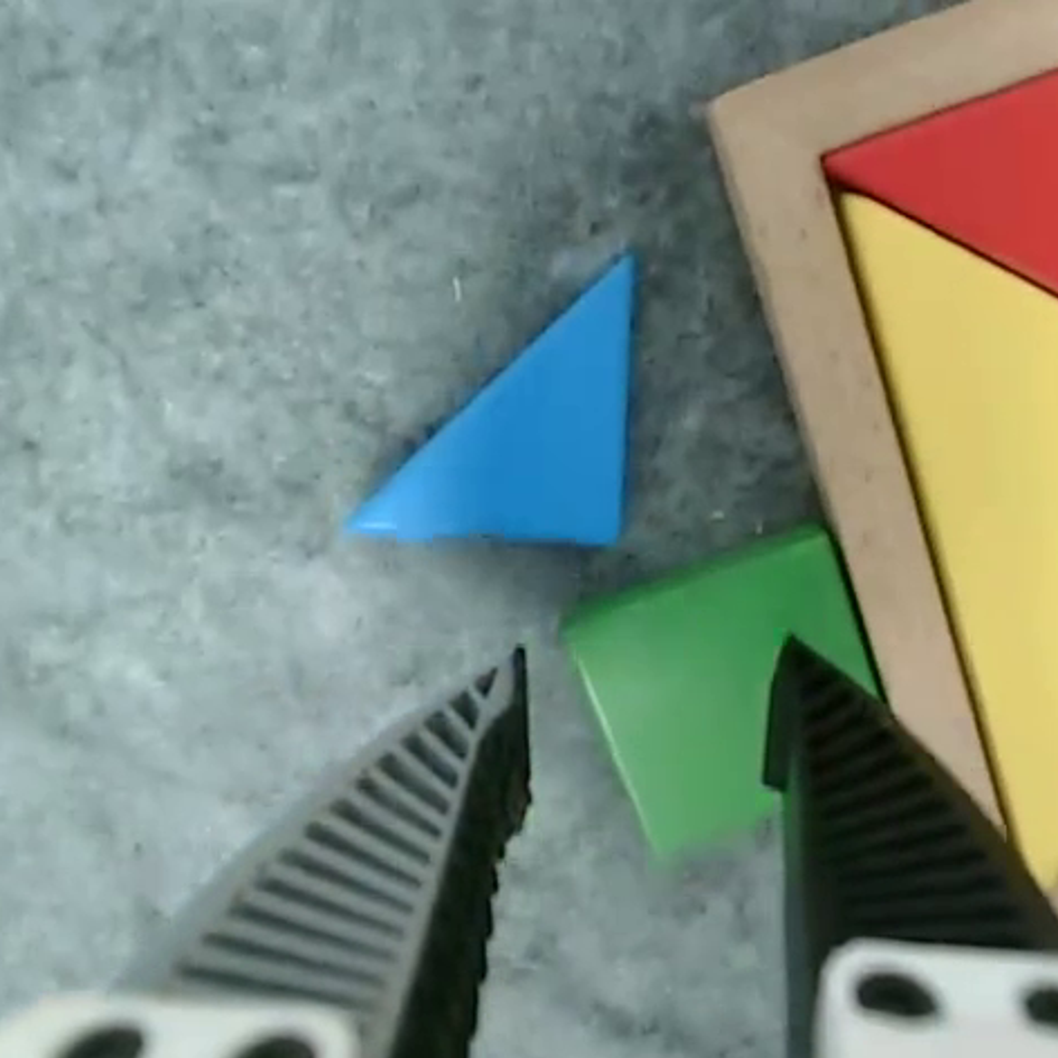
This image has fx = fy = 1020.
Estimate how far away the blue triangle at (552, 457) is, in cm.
11.6
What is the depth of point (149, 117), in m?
0.11
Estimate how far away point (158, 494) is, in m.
0.12
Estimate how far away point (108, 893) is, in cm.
14.1
